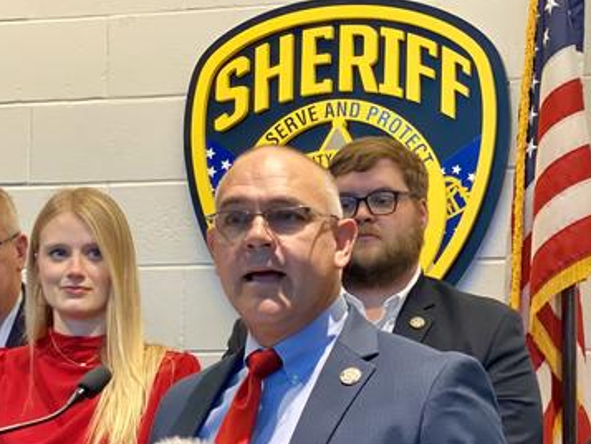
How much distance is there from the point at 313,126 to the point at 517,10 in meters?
0.62

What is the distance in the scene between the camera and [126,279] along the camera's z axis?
3.34 metres

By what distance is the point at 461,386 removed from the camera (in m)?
2.17

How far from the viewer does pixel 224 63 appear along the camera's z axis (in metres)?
4.47

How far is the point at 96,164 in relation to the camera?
181 inches

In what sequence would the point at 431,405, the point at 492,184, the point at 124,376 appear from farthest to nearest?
1. the point at 492,184
2. the point at 124,376
3. the point at 431,405

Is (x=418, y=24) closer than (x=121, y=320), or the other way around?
(x=121, y=320)

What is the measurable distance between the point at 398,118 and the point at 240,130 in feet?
1.44

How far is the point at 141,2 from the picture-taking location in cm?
461

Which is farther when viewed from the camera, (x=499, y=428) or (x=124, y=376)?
(x=124, y=376)

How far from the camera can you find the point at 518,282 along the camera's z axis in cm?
410

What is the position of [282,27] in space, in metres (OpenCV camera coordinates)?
(-0.04, -0.53, 4.42)

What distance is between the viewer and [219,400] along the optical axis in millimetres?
2455

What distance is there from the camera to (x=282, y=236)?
91.3 inches

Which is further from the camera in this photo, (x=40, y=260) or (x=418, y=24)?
(x=418, y=24)

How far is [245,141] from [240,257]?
6.91 feet

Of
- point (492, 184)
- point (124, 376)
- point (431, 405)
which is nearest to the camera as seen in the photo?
point (431, 405)

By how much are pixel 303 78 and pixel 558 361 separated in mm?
1029

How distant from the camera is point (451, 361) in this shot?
7.22 feet

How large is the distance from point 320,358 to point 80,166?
2.39m

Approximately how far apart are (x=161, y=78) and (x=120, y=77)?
126mm

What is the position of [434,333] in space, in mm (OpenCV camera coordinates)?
(292, 235, 3427)

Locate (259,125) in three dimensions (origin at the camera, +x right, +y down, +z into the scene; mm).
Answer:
(-99, -262, 4419)
